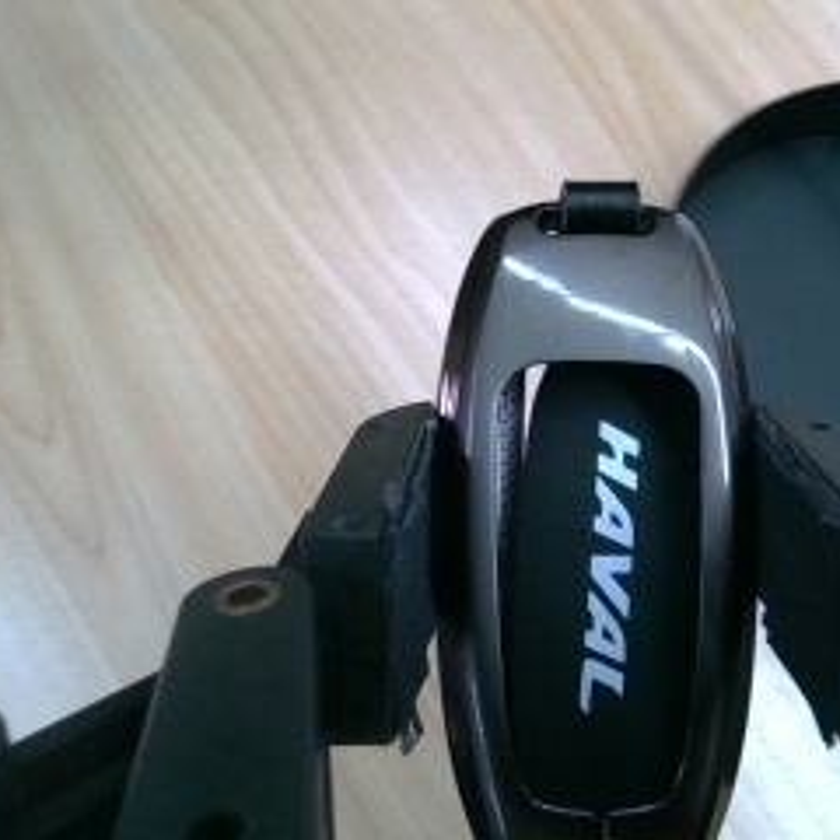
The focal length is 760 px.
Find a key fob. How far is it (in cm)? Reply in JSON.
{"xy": [593, 565], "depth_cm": 8.5}
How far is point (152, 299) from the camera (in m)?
0.247
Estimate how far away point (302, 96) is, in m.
0.272
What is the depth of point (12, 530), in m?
0.224
